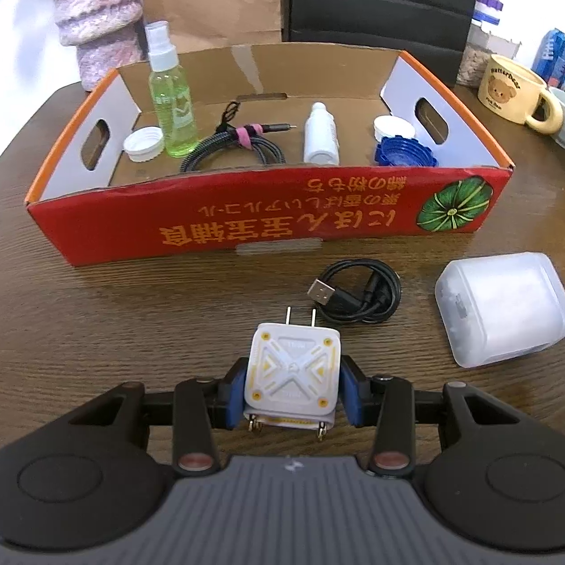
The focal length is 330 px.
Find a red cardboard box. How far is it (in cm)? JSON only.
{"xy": [252, 225], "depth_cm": 20.6}
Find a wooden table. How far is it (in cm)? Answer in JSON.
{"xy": [73, 323], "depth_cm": 19.4}
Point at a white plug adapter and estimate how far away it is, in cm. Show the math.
Position in the image: (292, 375)
Endpoints: (247, 365), (339, 376)
Apparent size = √((339 − 247)² + (376 − 365)²) = 93 px
Real size ≈ 3.8 cm
Distance = focal length × real size / apparent size = 330 × 3.8 / 93 = 13.5 cm
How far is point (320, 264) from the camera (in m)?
0.225
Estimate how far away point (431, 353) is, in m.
0.192
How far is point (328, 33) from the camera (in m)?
0.355
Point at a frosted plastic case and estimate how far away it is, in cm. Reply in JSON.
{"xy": [505, 308], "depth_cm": 16.6}
